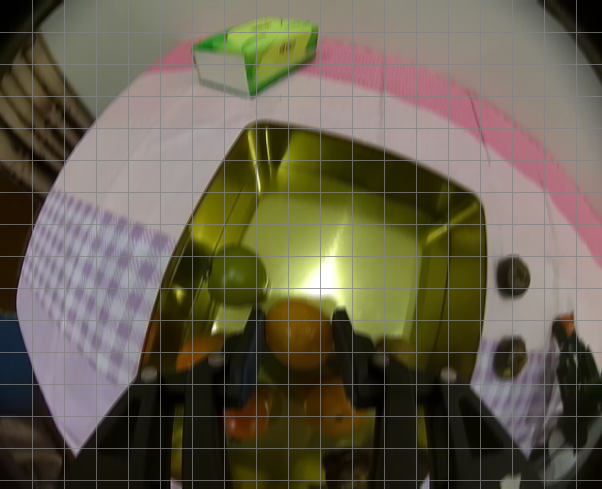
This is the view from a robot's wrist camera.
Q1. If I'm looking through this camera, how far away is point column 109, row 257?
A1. 155 millimeters

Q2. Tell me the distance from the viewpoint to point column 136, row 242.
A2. 160 millimeters

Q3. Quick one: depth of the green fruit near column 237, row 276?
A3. 124 millimeters

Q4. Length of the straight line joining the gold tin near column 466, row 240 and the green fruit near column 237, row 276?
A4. 160 millimeters

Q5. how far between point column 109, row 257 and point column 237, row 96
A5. 216 millimeters

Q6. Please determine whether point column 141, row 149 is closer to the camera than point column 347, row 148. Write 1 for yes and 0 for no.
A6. 0

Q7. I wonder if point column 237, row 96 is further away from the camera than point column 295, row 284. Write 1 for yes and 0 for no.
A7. 1

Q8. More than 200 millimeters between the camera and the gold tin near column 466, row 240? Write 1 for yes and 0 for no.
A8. 0

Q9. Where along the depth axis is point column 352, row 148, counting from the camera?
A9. 136 millimeters

